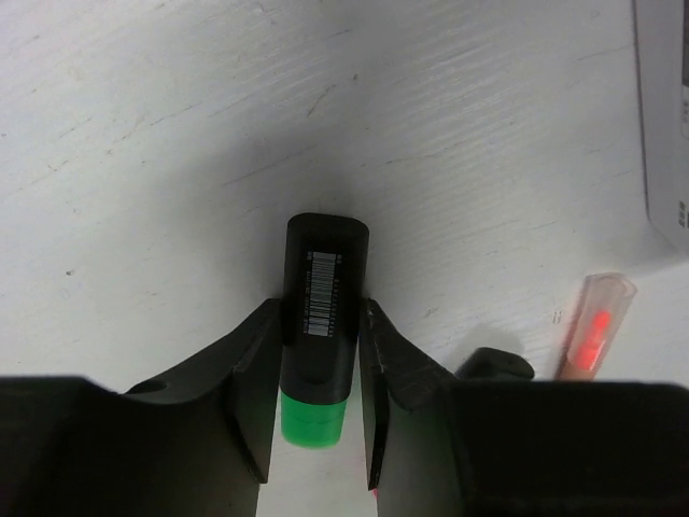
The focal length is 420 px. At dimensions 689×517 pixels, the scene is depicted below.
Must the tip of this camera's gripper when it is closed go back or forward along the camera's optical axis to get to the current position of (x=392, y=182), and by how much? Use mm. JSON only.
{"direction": "back", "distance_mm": 27}

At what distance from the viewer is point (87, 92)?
10.6 centimetres

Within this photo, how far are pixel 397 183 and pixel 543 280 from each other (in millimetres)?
66

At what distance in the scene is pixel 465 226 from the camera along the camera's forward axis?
0.13 meters

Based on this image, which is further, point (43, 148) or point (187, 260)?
point (187, 260)

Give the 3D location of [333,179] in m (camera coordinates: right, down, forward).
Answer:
(-0.001, -0.024, 0.121)

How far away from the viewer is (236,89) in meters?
0.11

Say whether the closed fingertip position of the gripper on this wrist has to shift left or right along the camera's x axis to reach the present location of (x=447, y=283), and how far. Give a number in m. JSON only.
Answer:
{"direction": "right", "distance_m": 0.043}

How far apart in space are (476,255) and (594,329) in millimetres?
56

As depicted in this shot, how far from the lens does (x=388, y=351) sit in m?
0.10

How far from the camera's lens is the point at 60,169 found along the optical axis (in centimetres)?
11.8

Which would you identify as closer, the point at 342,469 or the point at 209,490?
the point at 209,490

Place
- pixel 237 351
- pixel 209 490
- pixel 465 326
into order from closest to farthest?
pixel 209 490, pixel 237 351, pixel 465 326

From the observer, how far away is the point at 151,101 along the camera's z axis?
4.22 inches

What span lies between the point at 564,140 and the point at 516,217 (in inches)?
1.00

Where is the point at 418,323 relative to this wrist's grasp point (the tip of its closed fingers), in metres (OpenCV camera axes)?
(0.036, 0.006, 0.007)

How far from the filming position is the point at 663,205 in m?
0.12

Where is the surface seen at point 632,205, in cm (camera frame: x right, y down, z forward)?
(9.1, -1.8, 12.8)

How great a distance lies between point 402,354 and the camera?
0.305 feet

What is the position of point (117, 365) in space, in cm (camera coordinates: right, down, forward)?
(-8.7, 4.1, 16.7)

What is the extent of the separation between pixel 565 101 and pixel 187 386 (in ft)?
0.37

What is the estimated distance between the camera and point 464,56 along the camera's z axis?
0.10 meters

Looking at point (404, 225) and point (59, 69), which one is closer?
point (59, 69)

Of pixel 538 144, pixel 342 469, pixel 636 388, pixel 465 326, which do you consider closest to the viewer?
pixel 636 388

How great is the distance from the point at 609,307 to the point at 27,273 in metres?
0.20

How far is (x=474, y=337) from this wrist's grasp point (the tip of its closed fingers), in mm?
61

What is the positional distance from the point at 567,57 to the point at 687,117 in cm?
3.0
